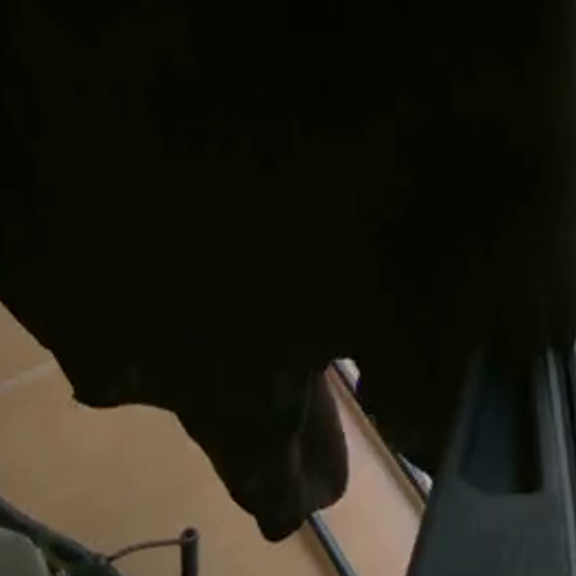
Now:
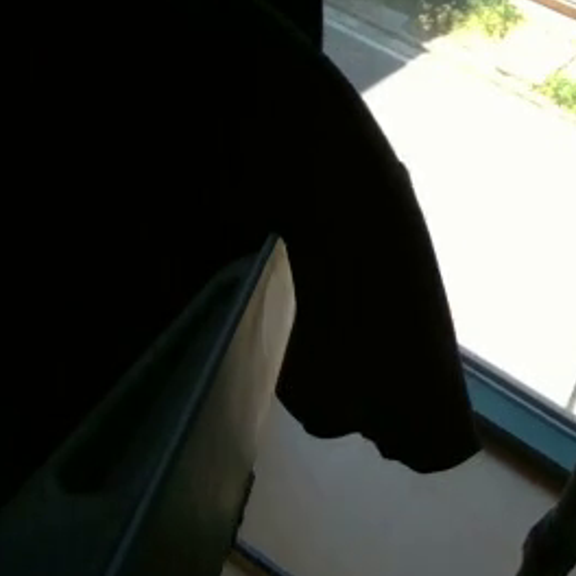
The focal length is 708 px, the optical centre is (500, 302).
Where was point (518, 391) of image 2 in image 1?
out of view
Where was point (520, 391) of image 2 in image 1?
out of view
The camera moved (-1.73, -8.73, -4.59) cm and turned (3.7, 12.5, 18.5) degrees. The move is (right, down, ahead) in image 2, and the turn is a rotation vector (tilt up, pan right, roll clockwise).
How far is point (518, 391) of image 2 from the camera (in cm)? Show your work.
Same point in image 1: out of view, so can't triangulate
Estimated depth: about 139.1 cm
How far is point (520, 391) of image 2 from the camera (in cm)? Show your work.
Same point in image 1: out of view, so can't triangulate
Estimated depth: about 138.8 cm
